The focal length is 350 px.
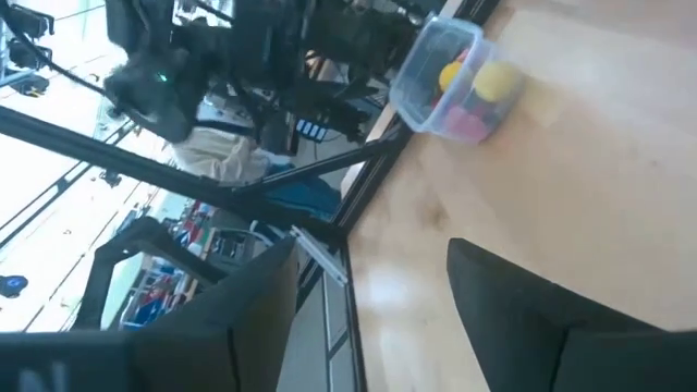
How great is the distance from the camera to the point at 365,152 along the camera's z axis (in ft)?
2.024

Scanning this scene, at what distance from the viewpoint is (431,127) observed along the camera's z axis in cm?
38.2

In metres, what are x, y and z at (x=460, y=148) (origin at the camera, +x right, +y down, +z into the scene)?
(0.143, -0.059, 0.458)

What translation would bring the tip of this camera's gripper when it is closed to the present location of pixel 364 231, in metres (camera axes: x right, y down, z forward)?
(0.017, 0.049, 0.543)

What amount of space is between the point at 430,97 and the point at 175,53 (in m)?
0.345

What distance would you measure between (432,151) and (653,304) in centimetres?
33.9

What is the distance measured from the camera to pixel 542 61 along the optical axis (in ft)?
1.217

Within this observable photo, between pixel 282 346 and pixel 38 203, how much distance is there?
3.743 metres

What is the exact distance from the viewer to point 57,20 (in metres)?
2.475

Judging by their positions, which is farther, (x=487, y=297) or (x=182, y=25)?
(x=182, y=25)

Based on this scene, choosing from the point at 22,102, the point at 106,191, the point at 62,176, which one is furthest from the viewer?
the point at 106,191

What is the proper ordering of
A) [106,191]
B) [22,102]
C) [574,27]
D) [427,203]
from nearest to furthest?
1. [574,27]
2. [427,203]
3. [22,102]
4. [106,191]

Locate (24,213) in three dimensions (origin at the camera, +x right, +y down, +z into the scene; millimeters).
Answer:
(-2556, 154, 2761)

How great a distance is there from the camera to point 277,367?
0.081m

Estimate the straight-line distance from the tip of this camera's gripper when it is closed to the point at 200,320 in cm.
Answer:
6.2

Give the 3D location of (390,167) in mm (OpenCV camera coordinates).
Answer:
(73, -49, 636)

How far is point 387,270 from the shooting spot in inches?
20.61

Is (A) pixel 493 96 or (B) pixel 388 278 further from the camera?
(B) pixel 388 278

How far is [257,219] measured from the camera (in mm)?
672

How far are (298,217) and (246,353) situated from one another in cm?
63.5

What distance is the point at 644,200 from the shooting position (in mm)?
234

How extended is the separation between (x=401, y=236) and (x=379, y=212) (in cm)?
10.9

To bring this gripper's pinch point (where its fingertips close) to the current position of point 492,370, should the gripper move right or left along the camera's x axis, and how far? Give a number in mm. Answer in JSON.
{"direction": "right", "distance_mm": 23}

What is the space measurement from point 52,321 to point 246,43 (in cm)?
382.3

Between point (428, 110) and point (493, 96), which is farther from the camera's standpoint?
point (428, 110)

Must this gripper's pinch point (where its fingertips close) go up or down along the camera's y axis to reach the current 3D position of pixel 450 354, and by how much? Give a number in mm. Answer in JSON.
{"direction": "down", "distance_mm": 139}

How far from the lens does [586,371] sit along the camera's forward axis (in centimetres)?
5.3
